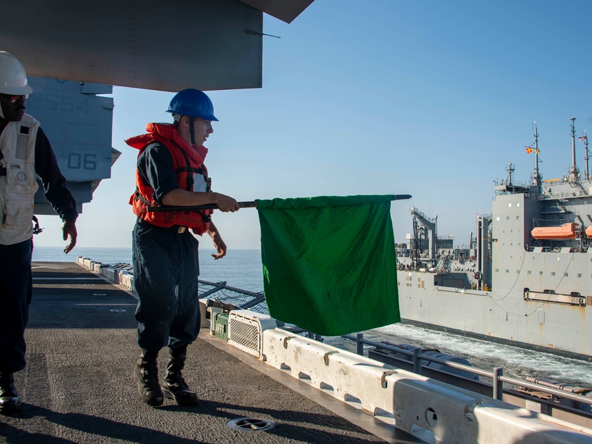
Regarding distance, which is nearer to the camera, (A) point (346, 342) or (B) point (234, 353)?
(B) point (234, 353)

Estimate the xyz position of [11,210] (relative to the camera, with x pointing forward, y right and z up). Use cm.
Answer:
(251, -151, 6)

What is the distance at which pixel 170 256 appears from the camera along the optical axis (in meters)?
2.87

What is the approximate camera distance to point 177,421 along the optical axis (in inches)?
97.9

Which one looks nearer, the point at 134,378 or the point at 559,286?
the point at 134,378

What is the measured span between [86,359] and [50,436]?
1.79 m

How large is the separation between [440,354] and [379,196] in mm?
3884

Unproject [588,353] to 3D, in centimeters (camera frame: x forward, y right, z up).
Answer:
(2615, 1646, -740)

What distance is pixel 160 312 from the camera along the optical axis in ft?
9.10

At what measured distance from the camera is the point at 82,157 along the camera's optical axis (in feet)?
60.4

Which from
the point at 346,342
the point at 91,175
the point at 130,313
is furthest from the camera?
the point at 346,342

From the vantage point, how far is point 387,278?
9.58ft

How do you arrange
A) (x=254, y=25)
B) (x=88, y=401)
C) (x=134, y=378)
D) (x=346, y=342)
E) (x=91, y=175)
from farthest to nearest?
(x=346, y=342), (x=91, y=175), (x=254, y=25), (x=134, y=378), (x=88, y=401)

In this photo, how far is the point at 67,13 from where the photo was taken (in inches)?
154

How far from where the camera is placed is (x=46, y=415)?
8.15 feet

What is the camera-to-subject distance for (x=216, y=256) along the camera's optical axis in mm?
3408

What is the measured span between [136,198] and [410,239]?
49.8 metres

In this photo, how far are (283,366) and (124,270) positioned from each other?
58.7ft

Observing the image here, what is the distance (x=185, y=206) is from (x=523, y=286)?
105 ft

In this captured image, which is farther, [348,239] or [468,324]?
[468,324]

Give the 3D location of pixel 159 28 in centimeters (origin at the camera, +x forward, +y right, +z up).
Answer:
(417, -120, 171)

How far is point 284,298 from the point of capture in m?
2.87

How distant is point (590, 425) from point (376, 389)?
336cm
